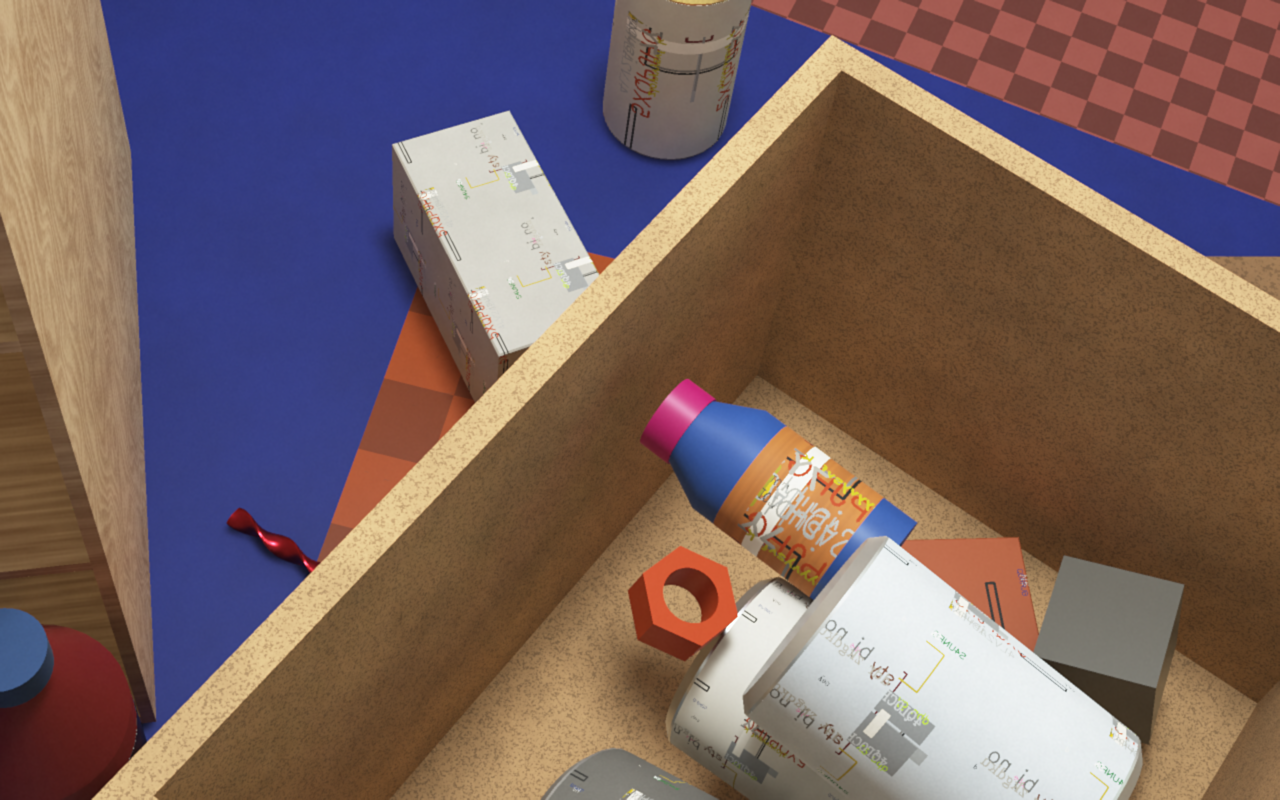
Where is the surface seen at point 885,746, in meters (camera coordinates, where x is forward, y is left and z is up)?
(0.570, -0.075, -0.106)

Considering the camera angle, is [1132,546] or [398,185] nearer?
[1132,546]

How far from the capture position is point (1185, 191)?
3.283 ft

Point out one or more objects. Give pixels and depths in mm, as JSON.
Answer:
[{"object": "can", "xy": [930, 697], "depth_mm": 568}, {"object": "bottle", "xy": [769, 487], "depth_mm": 665}]

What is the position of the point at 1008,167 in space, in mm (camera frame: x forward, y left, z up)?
(705, -139, 88)

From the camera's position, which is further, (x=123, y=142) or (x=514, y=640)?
(x=123, y=142)

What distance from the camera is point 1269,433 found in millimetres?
715

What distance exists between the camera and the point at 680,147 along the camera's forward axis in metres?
0.964

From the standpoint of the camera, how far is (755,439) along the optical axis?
0.671m

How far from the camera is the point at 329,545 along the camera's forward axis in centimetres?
83.7

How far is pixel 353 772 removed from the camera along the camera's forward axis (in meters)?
0.706

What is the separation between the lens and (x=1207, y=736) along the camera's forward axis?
826 mm

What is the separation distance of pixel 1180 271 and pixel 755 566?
0.251 metres

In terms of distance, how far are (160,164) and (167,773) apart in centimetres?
46.8

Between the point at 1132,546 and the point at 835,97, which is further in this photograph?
the point at 1132,546

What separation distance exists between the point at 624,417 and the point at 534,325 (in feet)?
0.320

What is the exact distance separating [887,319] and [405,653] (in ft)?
0.881

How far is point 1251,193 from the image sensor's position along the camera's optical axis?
1888 mm
